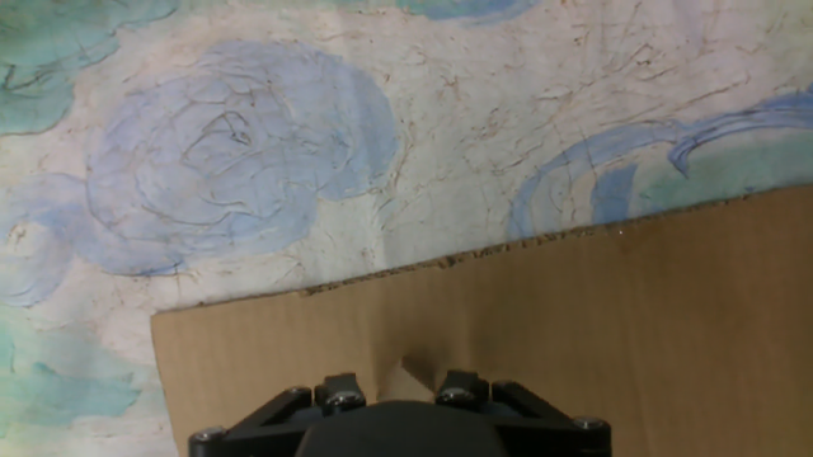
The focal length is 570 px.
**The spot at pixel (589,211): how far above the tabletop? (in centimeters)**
0.0 centimetres

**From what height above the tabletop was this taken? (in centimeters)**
28.0 centimetres

